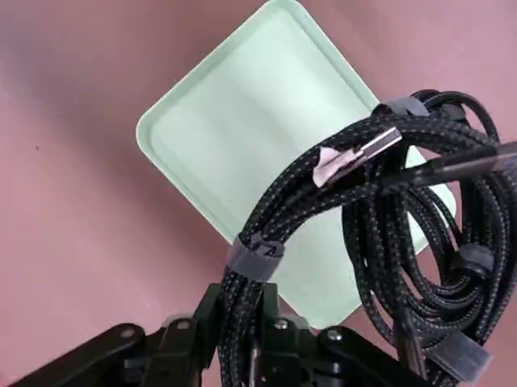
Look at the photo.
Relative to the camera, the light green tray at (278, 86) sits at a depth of 39.7 cm.
